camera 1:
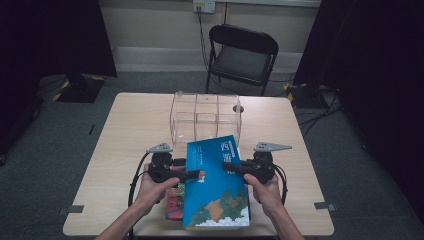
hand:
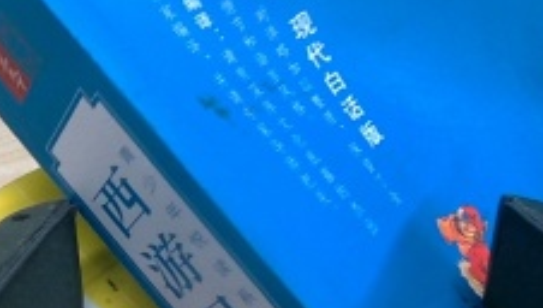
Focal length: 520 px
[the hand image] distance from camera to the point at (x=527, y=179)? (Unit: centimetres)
Approx. 13.0 cm.
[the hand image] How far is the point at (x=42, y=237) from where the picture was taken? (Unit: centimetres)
Approx. 7.4 cm.
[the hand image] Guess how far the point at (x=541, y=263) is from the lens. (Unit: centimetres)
Approx. 8.3 cm.
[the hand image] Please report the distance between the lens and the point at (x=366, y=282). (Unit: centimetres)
Approx. 8.3 cm.
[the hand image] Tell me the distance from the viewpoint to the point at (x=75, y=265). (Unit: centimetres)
Approx. 8.6 cm.
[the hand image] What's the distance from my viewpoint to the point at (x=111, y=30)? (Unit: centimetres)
Approx. 7.8 cm.
